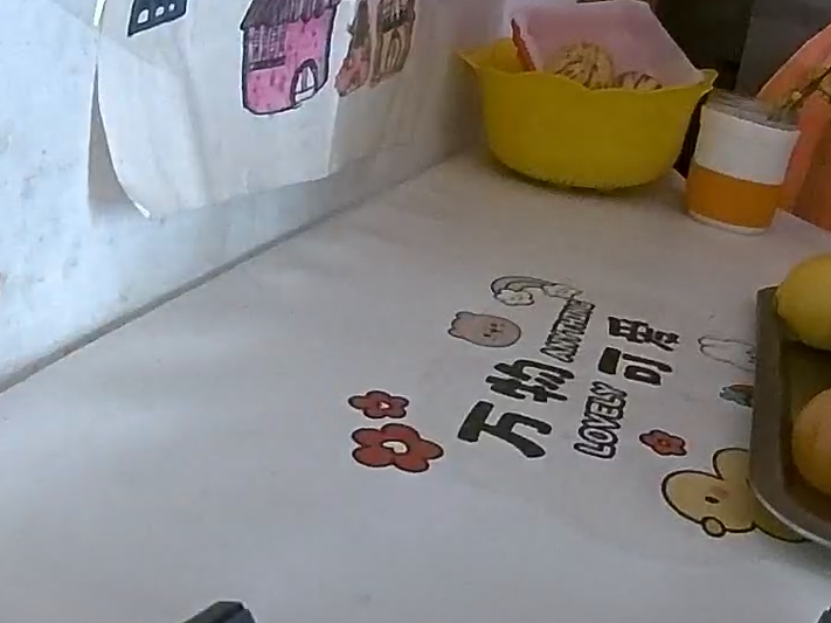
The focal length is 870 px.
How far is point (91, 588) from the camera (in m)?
0.195
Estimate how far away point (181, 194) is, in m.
0.323
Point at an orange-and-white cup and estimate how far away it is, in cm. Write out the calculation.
Position in the image: (746, 146)
Opposite edges: (694, 153), (786, 176)
Span in pixels = √((786 - 694)² + (176 - 153)²) = 95 px
Actual span ≈ 7.8 cm
Depth = focal length × actual span / span in pixels = 870 × 7.8 / 95 = 71.4 cm
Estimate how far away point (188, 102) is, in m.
0.327
